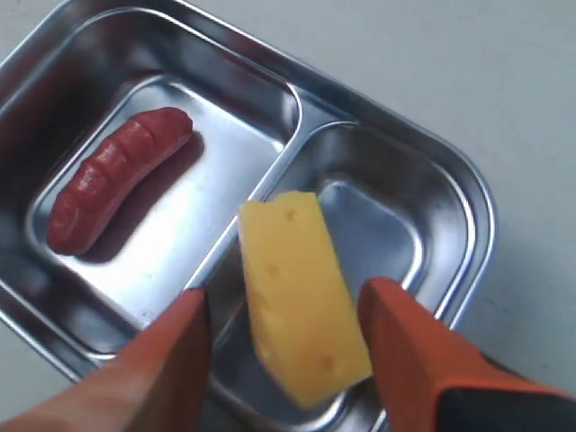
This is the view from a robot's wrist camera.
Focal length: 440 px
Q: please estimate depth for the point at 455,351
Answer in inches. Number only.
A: 3.2
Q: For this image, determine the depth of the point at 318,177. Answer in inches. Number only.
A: 8.9
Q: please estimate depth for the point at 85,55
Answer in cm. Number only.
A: 23.0
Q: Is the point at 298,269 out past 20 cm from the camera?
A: nope
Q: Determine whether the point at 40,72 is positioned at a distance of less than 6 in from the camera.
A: nope
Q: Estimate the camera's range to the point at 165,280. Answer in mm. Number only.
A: 226
